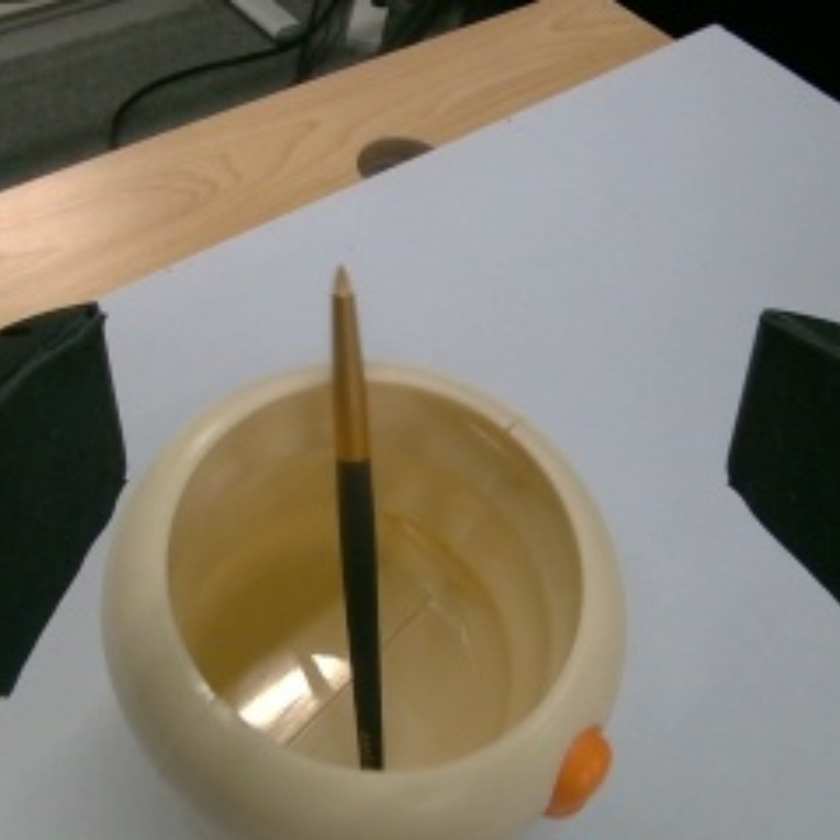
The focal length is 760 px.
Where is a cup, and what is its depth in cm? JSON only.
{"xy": [502, 579], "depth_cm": 19.7}
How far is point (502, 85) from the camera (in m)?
0.45
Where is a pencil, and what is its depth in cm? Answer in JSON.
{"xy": [351, 404], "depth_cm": 16.2}
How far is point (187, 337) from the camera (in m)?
0.29
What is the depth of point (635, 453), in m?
0.28
